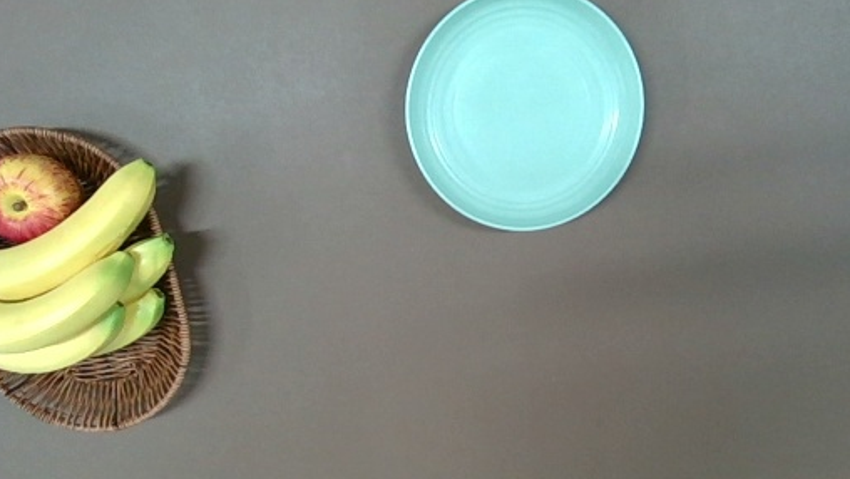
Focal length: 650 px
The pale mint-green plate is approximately twenty centimetres in width.
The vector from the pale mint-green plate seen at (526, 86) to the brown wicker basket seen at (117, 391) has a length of forty-seven centimetres.
